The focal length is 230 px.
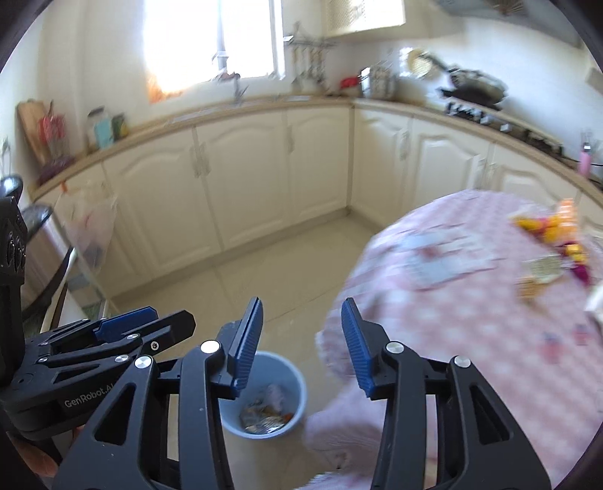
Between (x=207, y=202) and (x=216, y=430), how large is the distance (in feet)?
3.60

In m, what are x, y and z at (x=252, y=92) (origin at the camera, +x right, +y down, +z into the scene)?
(-0.333, -1.056, 1.340)

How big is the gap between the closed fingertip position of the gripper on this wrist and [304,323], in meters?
0.87

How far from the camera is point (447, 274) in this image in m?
0.17

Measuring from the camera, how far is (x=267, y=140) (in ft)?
3.33

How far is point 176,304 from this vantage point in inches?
40.36

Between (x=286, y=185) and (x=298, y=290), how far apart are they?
0.55 meters

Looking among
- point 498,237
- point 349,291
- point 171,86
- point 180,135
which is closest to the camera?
point 498,237

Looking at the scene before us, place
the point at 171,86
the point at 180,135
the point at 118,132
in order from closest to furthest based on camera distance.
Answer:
1. the point at 180,135
2. the point at 118,132
3. the point at 171,86

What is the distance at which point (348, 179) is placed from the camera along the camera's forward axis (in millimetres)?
1408

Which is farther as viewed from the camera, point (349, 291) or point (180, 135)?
point (180, 135)

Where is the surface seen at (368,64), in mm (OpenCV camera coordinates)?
(542, -1445, 1384)

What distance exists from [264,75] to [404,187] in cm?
125.1

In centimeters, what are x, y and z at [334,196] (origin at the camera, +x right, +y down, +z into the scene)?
(21.3, -30.8, 142.9)

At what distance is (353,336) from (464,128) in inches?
38.56

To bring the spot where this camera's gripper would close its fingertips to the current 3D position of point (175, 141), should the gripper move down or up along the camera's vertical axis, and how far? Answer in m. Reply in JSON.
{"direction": "up", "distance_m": 0.467}

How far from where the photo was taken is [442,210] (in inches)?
9.76

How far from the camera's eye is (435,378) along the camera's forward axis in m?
0.06

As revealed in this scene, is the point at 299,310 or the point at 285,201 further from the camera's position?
the point at 285,201

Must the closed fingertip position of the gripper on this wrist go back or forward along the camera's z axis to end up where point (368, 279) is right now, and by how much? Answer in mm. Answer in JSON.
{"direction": "forward", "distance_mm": 121}

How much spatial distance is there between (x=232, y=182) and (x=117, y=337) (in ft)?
3.30

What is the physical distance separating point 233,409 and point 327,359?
0.38 meters

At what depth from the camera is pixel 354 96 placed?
58.11 inches

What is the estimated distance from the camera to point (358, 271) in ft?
0.94

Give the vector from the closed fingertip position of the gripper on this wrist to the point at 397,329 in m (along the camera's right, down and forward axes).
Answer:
(0.061, 0.018, 0.005)

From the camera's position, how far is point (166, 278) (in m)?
1.10

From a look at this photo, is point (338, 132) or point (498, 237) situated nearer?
point (498, 237)
